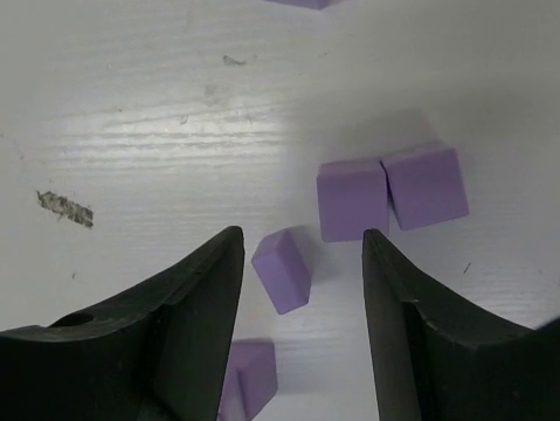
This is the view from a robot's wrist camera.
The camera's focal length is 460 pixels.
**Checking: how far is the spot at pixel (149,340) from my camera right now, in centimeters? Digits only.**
7.3

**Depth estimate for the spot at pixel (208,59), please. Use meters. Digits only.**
0.215

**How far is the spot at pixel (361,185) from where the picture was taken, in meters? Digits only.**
0.191

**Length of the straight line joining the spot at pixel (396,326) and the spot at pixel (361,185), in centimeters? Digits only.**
11.4

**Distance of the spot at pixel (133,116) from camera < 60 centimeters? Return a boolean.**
True

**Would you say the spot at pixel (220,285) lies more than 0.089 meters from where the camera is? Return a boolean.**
True

